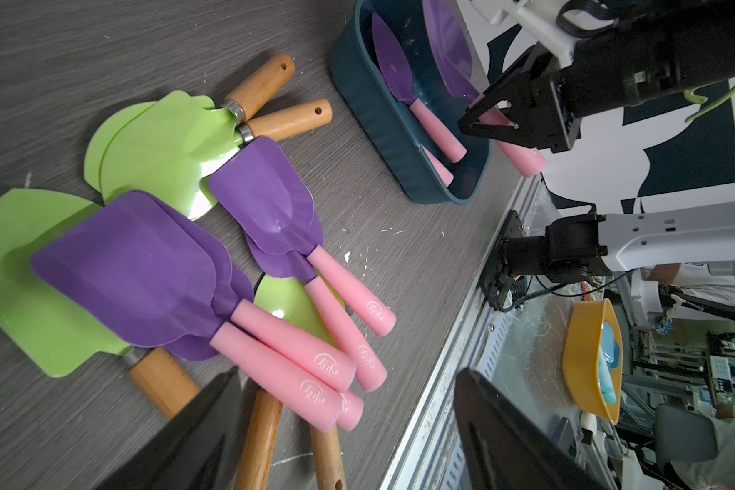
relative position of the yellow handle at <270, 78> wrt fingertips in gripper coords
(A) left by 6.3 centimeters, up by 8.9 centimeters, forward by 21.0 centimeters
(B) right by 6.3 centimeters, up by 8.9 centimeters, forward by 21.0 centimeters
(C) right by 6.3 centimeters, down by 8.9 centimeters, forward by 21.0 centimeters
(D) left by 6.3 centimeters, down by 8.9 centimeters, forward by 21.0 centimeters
(A) left by 6.3 centimeters, up by 8.9 centimeters, forward by 21.0 centimeters
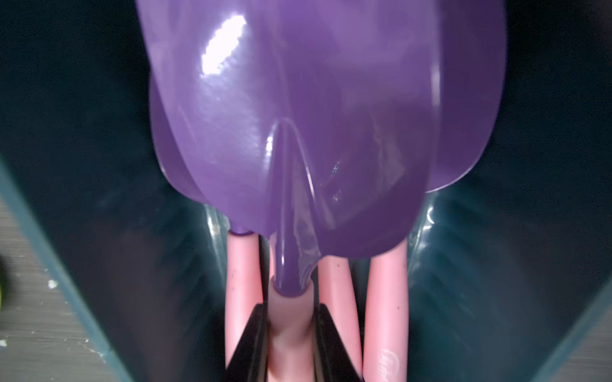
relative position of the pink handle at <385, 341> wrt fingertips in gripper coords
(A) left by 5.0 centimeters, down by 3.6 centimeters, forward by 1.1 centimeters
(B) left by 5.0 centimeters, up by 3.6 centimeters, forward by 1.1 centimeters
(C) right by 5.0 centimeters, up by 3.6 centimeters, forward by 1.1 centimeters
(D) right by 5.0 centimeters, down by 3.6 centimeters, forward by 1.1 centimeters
(D) right by 5.0 centimeters, down by 3.6 centimeters, forward by 1.1 centimeters
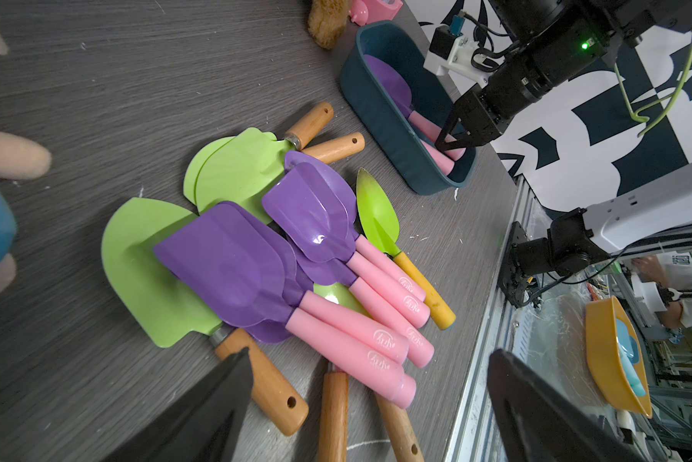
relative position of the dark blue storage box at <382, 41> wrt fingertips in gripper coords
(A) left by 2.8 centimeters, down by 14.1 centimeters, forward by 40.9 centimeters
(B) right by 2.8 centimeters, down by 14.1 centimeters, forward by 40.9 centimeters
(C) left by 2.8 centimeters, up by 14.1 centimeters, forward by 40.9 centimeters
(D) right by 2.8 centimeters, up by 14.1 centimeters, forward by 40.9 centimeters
(D) right by 2.8 centimeters, up by 14.1 centimeters, forward by 40.9 centimeters
